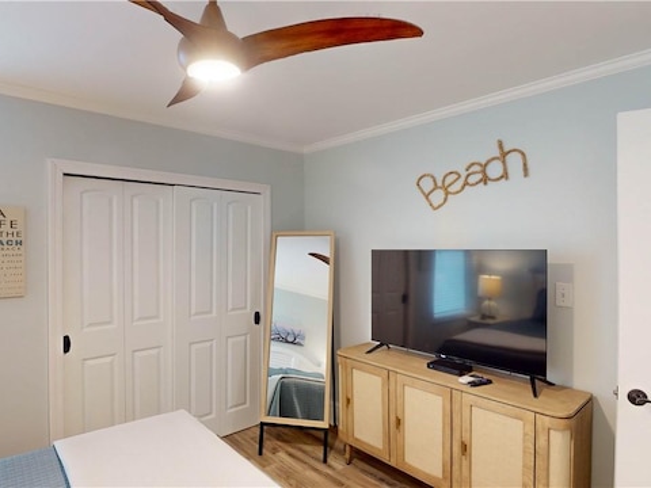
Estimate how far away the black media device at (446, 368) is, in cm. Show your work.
Opposite edges: (429, 361), (471, 372)
True size ≈ 26.0 cm
Size in pixels = √((471 - 429)² + (372 - 361)²) = 43 px
Focal length ≈ 400 px
Distance from the camera = focal length · true size / size in pixels = 400 · 26.0 / 43 = 241.9 cm
